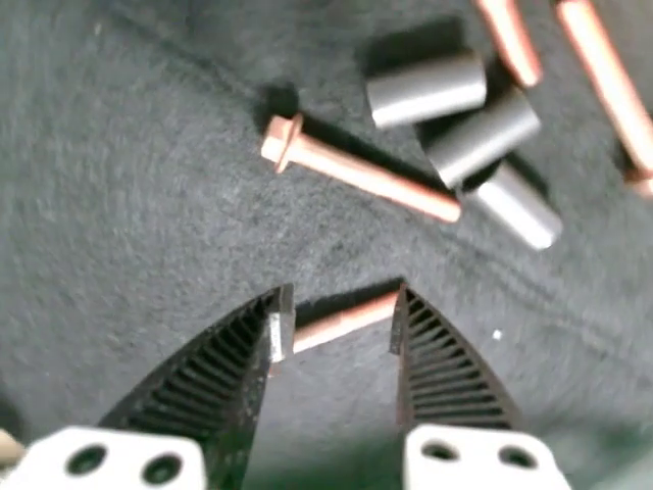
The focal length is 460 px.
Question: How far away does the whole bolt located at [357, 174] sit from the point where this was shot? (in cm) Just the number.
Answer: 15.2

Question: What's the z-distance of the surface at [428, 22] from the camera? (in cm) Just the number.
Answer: 14.1

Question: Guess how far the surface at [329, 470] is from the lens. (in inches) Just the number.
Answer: 9.0

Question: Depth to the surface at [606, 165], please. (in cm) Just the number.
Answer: 15.8

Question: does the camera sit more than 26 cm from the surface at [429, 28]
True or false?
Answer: False

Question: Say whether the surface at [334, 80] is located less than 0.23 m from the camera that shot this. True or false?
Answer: True

